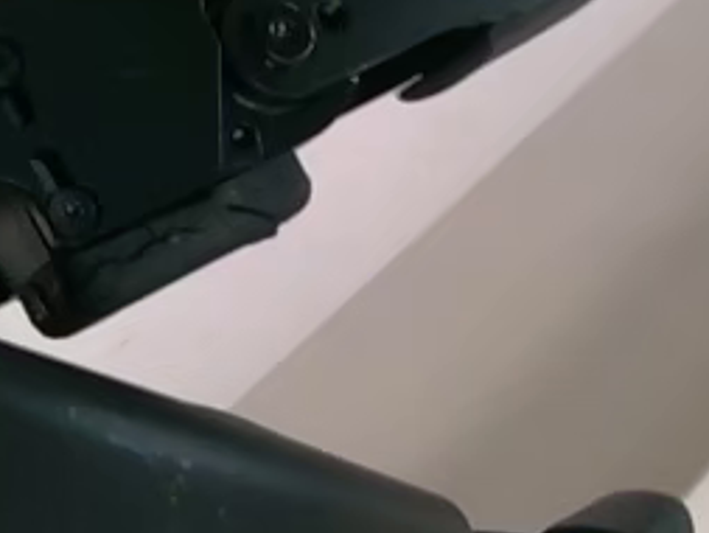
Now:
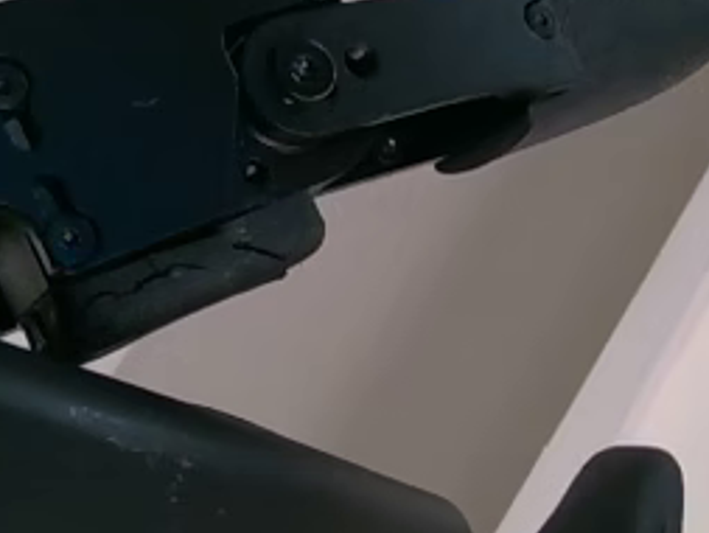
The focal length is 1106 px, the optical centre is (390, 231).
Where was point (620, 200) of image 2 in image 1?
[630, 455]
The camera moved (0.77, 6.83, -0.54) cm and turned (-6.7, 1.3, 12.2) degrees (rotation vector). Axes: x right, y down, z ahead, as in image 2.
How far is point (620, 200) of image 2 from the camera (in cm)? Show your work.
Match in image 1: (630, 455)
Lens distortion: small
Corrected for the turn = (630, 455) rotated by (6.7, -1.3, -12.2) degrees = (628, 271)
Shift in y = 271 − 200 = 71 px
Pixels from centre = 271 − 231 = 40 px
Depth = (focal length × move down − pixels from centre × move ahead) / shift = (1106 × 6.83 − 40 × (-0.54)) / 71 = (7553.98 − (-21.6)) / 71 = 7575.58 / 71 = 106.7 cm
